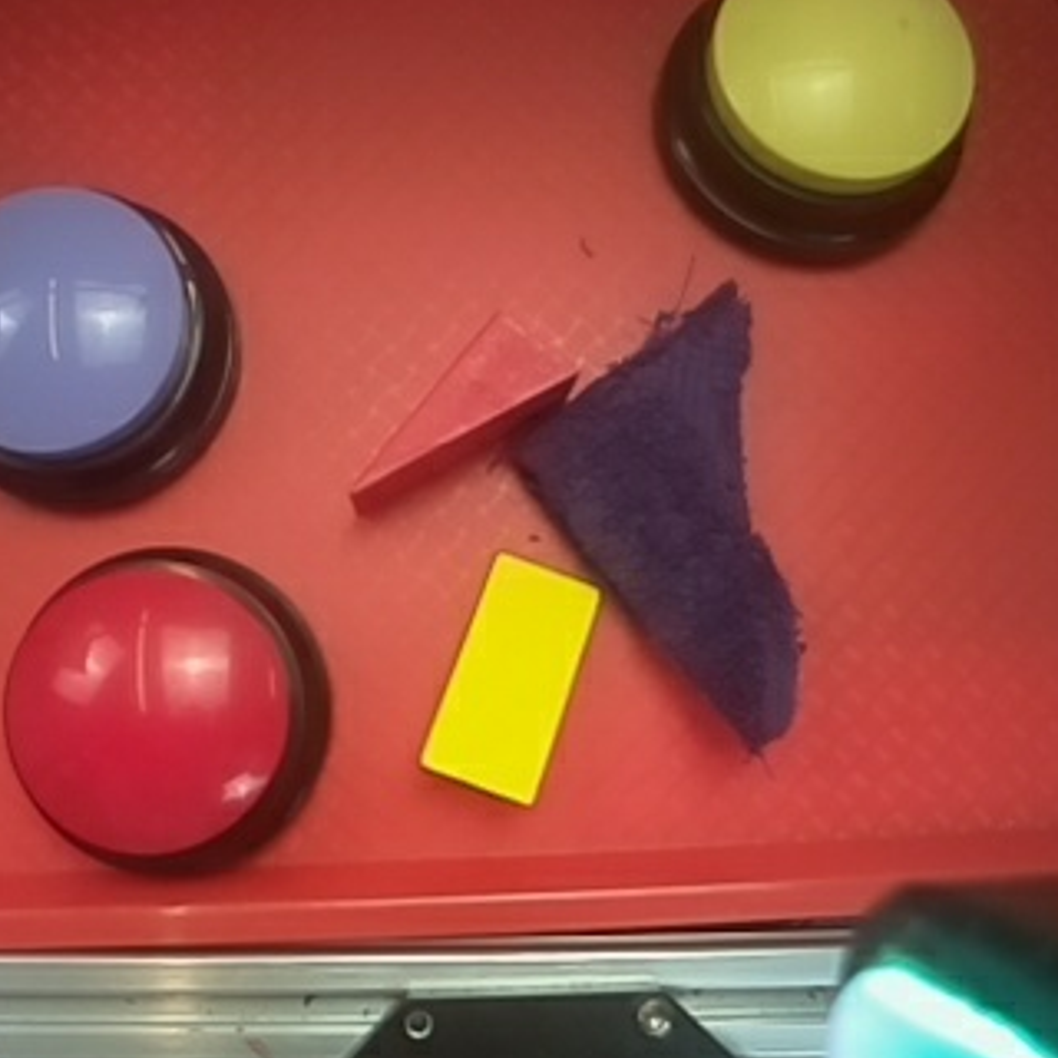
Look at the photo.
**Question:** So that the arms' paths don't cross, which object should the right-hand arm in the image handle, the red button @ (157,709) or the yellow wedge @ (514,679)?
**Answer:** the yellow wedge

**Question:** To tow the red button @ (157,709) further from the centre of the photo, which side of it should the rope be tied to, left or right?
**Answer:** left

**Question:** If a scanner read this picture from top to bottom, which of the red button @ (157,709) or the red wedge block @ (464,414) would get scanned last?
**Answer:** the red button

